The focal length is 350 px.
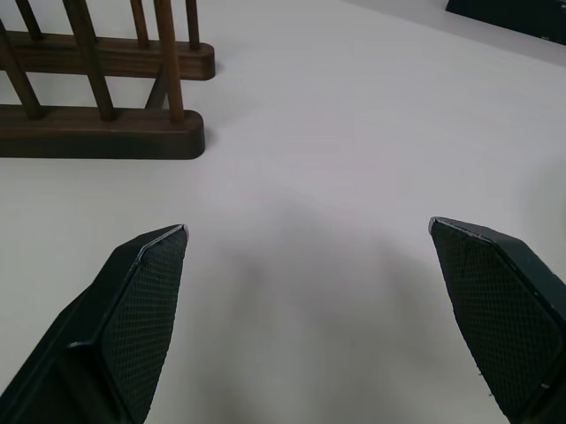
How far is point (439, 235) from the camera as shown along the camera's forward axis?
0.097 meters

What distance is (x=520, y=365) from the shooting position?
65 millimetres

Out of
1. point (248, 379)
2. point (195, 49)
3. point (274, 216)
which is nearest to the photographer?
point (248, 379)

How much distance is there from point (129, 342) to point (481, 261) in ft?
0.247

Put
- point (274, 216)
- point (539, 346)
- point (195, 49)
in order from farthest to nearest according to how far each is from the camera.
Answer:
point (195, 49) > point (274, 216) > point (539, 346)

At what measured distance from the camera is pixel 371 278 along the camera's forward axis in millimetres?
150

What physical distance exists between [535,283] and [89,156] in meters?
0.215

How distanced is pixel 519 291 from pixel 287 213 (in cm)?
11.9

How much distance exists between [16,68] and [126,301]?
180mm

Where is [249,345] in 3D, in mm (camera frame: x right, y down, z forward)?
(-11, 51, 130)

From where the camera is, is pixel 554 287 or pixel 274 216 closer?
pixel 554 287

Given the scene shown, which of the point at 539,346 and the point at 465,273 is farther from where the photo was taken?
the point at 465,273

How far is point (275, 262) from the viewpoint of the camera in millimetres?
157

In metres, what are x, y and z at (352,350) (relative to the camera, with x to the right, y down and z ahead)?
(0.028, 0.052, 0.130)

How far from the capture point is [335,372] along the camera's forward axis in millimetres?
125

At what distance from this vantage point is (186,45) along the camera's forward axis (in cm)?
27.9

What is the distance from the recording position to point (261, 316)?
13.9 centimetres

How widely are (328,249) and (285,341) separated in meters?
0.048

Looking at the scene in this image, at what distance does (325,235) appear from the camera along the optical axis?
0.167 m

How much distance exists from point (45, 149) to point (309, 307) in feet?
0.565

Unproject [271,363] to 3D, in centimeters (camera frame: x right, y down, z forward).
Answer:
(-0.2, 5.6, 12.7)

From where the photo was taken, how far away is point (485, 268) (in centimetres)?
7.5
